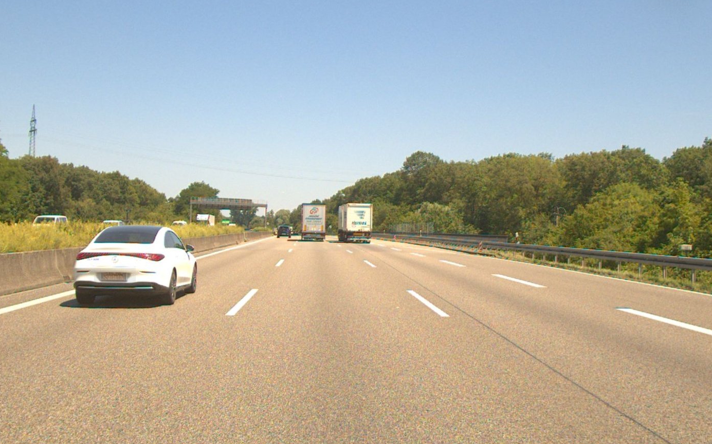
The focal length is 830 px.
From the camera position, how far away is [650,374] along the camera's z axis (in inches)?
348

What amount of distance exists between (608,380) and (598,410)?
145cm

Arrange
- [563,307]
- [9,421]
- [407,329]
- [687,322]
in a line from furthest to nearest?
[563,307]
[687,322]
[407,329]
[9,421]

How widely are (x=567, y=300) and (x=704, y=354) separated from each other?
7.81 metres

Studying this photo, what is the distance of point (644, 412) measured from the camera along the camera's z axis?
276 inches

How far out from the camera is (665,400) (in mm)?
7664

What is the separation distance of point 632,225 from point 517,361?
29.9m

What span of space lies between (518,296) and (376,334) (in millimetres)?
8068

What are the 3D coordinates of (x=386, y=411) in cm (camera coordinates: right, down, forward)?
(25, 150, 688)

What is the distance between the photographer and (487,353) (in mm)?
10236

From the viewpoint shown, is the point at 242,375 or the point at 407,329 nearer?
the point at 242,375

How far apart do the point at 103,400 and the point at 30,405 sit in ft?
1.94

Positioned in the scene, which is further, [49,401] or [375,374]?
[375,374]

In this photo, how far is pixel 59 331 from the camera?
11867 mm

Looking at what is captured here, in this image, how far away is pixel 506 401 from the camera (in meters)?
7.45

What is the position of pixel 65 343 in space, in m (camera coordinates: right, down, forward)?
(-3.75, 1.49, 10.66)

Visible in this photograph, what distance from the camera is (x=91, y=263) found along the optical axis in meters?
12.9

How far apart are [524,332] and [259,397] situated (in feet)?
19.6

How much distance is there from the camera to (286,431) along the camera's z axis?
6239mm

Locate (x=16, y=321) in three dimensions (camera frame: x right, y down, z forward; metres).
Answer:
(-5.36, 1.51, 13.04)

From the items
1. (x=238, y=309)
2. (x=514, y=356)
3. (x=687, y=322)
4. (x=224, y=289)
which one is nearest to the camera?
(x=514, y=356)

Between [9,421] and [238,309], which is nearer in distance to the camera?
[9,421]

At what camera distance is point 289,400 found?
732cm
